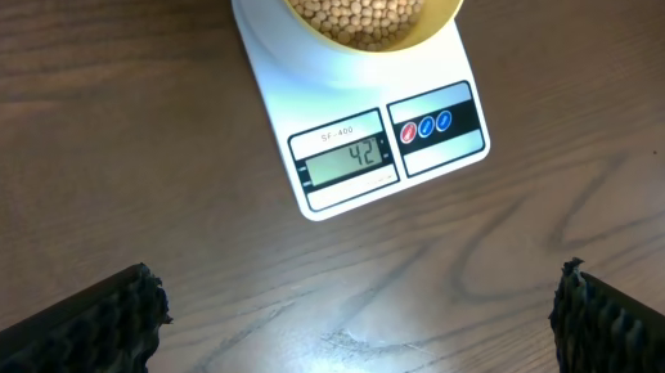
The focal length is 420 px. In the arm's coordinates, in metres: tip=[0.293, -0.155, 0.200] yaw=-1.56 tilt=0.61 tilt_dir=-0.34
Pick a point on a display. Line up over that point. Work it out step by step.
Display: at (351, 158)
Spot straight below the gripper: (290, 227)
Gap right in the image ≈ 0.039 m
Gap up in the image ≈ 0.049 m
Image right, in the arm's axes = (cos(yaw), sin(yaw)) = (cos(-1.56), sin(-1.56)) = (0.011, -1.000)
Image up, in the arm's axes = (-sin(yaw), cos(yaw)) = (1.000, 0.011)
Move = gap right · image right + gap up · image up = 0.039 · (0.011, -1.000) + 0.049 · (1.000, 0.011) = (0.049, -0.038) m
New position = tip + move = (0.293, -0.155) + (0.049, -0.038) = (0.342, -0.193) m
Length of the move = √(0.049² + (-0.038)²) = 0.062 m
Lined up already (within 0.02 m)? 0.062 ≥ 0.02, so no
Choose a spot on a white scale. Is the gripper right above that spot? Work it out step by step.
White scale: at (377, 117)
Spot straight below the gripper: (290, 227)
Gap right in the image ≈ 0.056 m
Gap up in the image ≈ 0.077 m
Image right, in the arm's axes = (cos(yaw), sin(yaw)) = (cos(-1.56), sin(-1.56)) = (0.011, -1.000)
Image up, in the arm's axes = (-sin(yaw), cos(yaw)) = (1.000, 0.011)
Move = gap right · image right + gap up · image up = 0.056 · (0.011, -1.000) + 0.077 · (1.000, 0.011) = (0.078, -0.055) m
New position = tip + move = (0.293, -0.155) + (0.078, -0.055) = (0.371, -0.210) m
Length of the move = √(0.078² + (-0.055)²) = 0.095 m
Lined up (within 0.02 m)? 0.095 ≥ 0.02, so no
